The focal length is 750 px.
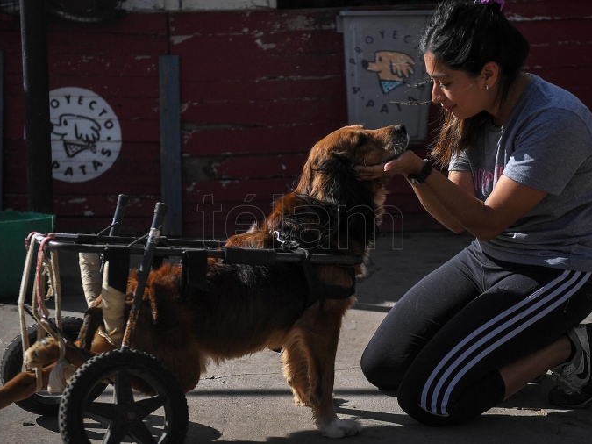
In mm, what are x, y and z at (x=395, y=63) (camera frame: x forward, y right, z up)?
(6086, 817, 1293)

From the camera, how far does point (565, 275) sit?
10.2ft

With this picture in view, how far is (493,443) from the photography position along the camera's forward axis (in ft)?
9.89

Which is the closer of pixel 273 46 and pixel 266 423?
pixel 266 423

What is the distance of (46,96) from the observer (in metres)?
5.19

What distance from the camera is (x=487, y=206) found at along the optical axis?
305 centimetres

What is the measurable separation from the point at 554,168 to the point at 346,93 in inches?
133

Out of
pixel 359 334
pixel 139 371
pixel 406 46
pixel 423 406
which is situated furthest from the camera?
pixel 406 46

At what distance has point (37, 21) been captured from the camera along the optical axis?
505 centimetres

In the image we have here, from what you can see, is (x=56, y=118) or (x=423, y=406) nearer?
(x=423, y=406)

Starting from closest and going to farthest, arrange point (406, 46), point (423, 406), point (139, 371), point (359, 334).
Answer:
point (139, 371) < point (423, 406) < point (359, 334) < point (406, 46)

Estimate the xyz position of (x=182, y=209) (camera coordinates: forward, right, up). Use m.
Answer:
(6.49, -0.98, 0.11)

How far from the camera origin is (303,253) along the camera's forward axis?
2.94 metres

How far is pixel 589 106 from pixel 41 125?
14.7 feet

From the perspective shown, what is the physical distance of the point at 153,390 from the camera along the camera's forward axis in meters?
2.77

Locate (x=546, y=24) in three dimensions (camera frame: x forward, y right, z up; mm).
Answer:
(6332, 2135, 1683)

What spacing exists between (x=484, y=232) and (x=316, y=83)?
11.8 ft

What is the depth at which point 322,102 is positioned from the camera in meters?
6.45

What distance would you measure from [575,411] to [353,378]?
3.46ft

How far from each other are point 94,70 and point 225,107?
1140 mm

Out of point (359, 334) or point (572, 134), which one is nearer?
point (572, 134)

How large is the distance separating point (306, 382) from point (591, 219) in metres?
1.41

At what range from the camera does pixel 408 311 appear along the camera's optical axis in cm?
356
